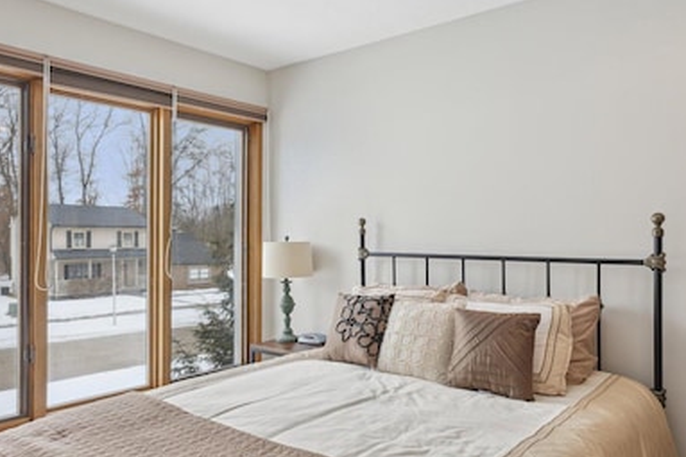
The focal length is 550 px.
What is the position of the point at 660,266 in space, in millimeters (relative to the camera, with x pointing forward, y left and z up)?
(2539, -1422, -175)

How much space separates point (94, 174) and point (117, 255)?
517 mm

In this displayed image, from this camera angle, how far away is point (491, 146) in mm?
3203

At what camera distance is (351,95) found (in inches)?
152

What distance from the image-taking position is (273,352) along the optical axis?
3.52 metres

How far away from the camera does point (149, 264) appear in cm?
363

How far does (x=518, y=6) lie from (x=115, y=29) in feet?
7.66

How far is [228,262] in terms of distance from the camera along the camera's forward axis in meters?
4.18

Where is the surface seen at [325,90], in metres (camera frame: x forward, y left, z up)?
(4.01, 0.14, 0.97)

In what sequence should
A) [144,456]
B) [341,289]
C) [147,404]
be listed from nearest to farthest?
[144,456], [147,404], [341,289]

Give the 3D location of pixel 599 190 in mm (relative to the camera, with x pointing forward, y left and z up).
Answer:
(2841, -1278, 181)

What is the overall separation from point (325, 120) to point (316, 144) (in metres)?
0.18

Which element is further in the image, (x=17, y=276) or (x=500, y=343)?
(x=17, y=276)

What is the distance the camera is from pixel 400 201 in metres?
3.58

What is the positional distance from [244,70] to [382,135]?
1245 mm

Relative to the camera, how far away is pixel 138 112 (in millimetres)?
3614

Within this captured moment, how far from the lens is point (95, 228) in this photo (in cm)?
334

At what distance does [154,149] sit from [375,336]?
197 cm

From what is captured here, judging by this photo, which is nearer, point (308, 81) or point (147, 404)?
point (147, 404)

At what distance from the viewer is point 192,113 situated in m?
3.91

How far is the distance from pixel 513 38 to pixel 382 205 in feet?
4.03

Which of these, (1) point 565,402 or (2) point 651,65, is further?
(2) point 651,65

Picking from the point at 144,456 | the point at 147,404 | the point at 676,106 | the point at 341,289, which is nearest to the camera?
the point at 144,456
